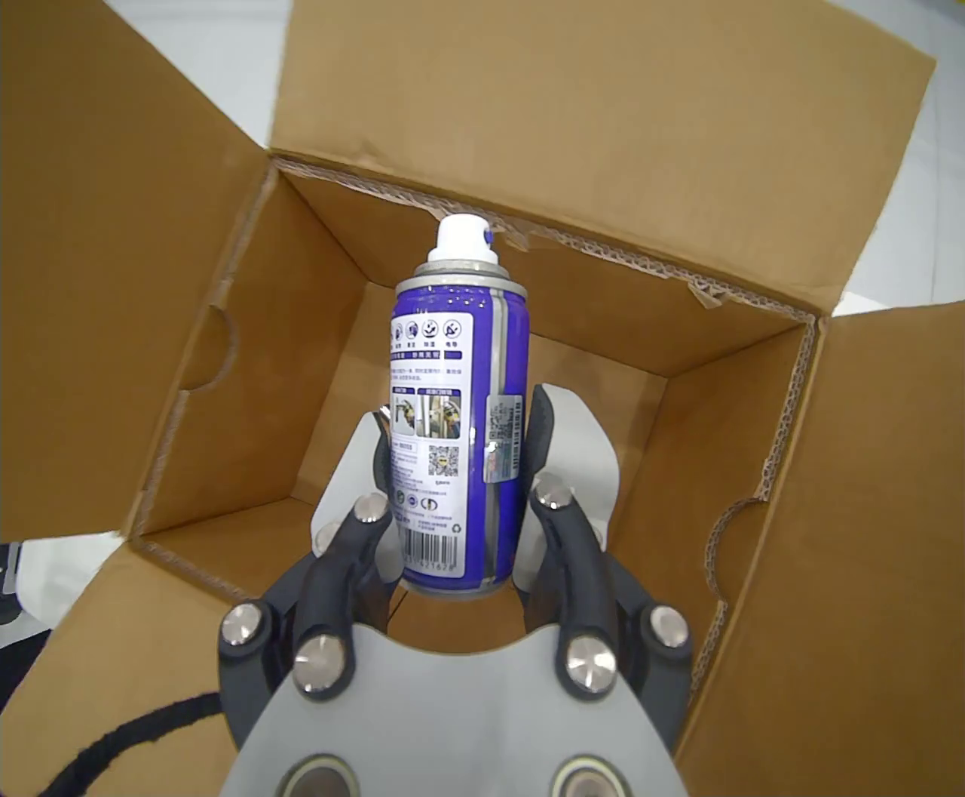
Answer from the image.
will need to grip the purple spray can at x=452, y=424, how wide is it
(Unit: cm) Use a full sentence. In reality, the purple spray can at x=452, y=424 is 3.9 cm wide.
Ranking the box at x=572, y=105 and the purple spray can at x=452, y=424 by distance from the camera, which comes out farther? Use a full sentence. For the box at x=572, y=105 versus the purple spray can at x=452, y=424, the deeper object is the box.
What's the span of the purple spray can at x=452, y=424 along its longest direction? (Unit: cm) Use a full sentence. The longest measurement of the purple spray can at x=452, y=424 is around 11.0 cm.
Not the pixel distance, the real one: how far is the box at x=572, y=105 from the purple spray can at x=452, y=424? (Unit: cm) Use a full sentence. The segment joining the box at x=572, y=105 and the purple spray can at x=452, y=424 has a length of 16.2 cm.
